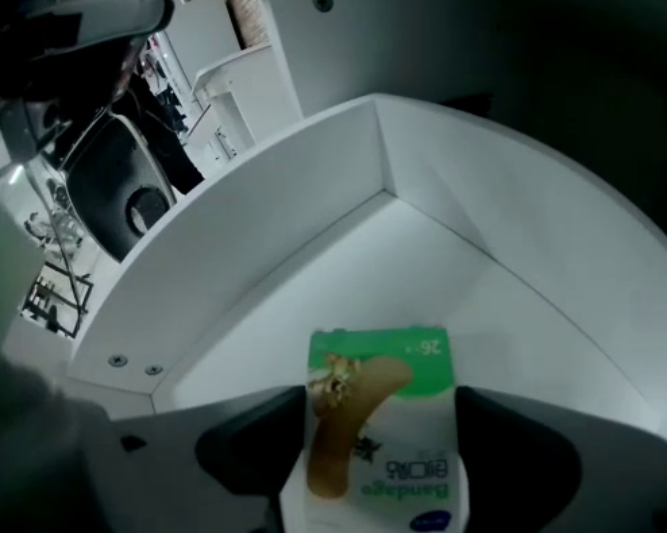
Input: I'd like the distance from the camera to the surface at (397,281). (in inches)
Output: About 5.2 in.
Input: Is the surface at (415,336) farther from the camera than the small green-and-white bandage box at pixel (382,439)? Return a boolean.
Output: True
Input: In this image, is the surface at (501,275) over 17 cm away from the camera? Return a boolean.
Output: False
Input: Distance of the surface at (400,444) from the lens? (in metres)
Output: About 0.062 m.
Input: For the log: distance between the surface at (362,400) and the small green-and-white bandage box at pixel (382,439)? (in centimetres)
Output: About 1.9 cm.
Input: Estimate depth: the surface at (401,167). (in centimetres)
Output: About 14.7 cm.
